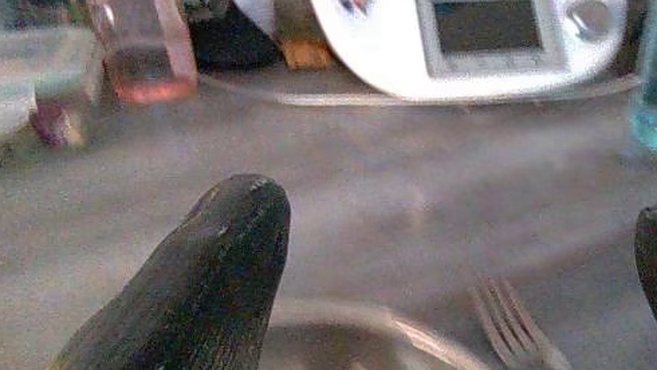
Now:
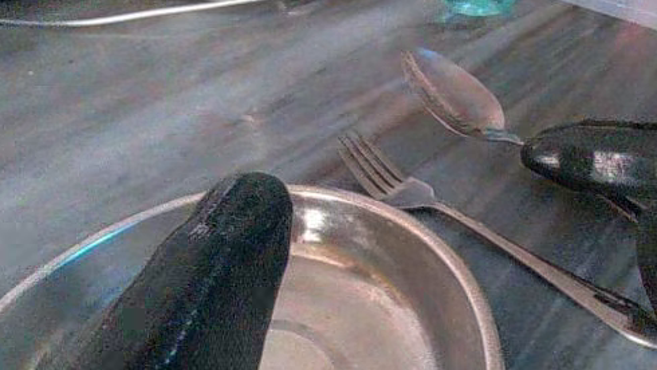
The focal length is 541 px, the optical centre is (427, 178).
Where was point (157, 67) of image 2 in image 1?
[334, 153]
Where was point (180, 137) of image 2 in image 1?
[328, 229]
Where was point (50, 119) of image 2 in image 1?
hidden
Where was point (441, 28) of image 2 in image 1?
[628, 164]
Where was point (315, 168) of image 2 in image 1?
[444, 299]
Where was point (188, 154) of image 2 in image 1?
[328, 250]
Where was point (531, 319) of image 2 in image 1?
out of view
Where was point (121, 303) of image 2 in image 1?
on the gripper
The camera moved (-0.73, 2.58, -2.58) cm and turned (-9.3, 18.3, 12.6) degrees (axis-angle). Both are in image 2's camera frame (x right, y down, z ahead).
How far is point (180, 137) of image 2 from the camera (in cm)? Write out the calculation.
Same point in image 1: (328, 229)
Lens distortion: small
With the camera's turn undone = (328, 229) rotated by (9.3, -18.3, -12.6) degrees = (139, 185)
Disparity in y = 185 - 137 = 48 px
Pixels from centre = 185 - 178 = 7 px
Depth = (focal length * move down - pixels from centre * move ahead) / disparity = (541 * 2.58 - 7 * (-2.58)) / 48 = (1395.78 - (-18.06)) / 48 = 1413.84 / 48 = 29.5 cm
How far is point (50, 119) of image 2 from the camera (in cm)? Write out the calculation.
Same point in image 1: hidden, so can't triangulate
Depth ~ 30.2 cm
